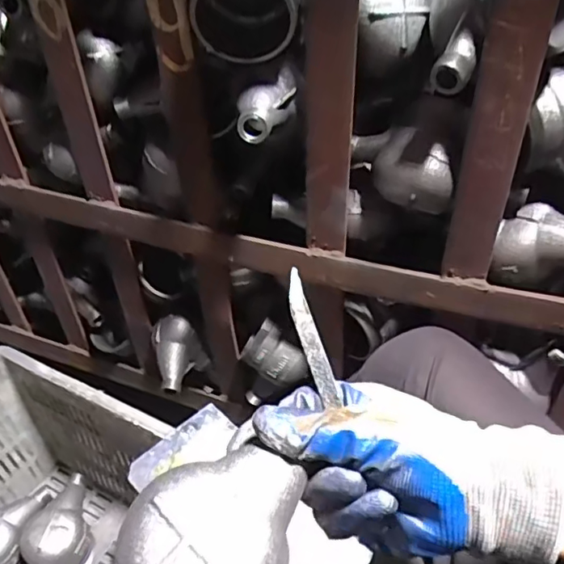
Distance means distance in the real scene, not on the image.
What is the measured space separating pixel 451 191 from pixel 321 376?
219mm

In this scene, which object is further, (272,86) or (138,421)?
(138,421)

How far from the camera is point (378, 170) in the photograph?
47.3cm

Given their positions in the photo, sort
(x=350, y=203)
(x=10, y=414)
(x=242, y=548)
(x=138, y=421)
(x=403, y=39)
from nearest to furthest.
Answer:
(x=242, y=548) → (x=403, y=39) → (x=350, y=203) → (x=138, y=421) → (x=10, y=414)

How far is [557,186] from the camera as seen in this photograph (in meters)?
0.461

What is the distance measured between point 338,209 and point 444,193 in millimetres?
94

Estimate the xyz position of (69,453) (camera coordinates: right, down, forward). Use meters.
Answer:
(-0.315, 0.255, 0.826)

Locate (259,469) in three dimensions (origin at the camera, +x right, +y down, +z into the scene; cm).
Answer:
(-1.1, 9.4, 27.9)

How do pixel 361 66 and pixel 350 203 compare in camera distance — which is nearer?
pixel 361 66

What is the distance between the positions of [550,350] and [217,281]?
34.9cm

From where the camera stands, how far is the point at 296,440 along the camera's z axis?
0.273m

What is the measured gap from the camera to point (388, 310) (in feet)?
1.937

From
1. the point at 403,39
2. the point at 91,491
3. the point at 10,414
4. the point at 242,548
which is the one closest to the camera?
the point at 242,548

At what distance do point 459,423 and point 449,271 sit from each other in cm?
23.9

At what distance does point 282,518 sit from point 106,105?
0.445m

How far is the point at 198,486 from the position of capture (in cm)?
27.0

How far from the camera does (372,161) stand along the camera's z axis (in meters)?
0.484

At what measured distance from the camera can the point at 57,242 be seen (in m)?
0.769

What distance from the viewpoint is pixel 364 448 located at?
0.889 ft

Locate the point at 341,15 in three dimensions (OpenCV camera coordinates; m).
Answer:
(0.043, -0.193, 0.403)

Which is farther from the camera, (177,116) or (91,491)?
(91,491)

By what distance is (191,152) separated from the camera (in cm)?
54.3

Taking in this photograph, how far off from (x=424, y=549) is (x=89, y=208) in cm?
50.4
